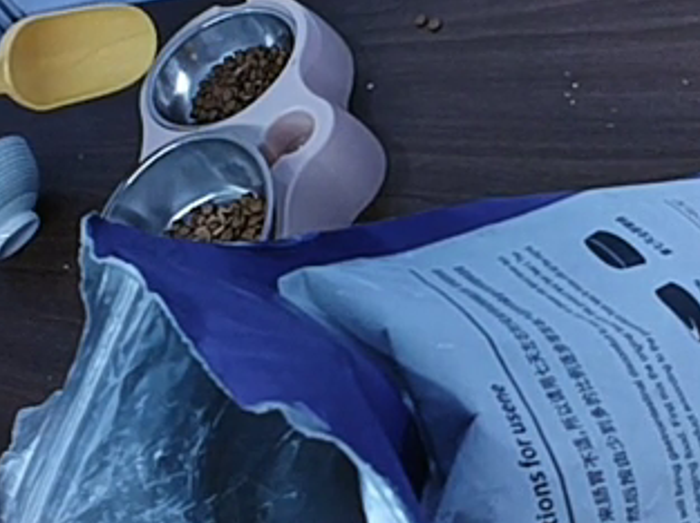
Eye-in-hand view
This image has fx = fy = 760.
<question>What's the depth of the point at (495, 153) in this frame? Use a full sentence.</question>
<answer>Measured from the camera, the point at (495, 153) is 44.6 centimeters away.</answer>
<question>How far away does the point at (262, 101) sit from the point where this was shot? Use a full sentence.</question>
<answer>The estimated depth of the point at (262, 101) from the camera is 47.5 centimeters.</answer>
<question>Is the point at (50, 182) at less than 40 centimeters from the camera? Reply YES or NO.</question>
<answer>NO</answer>
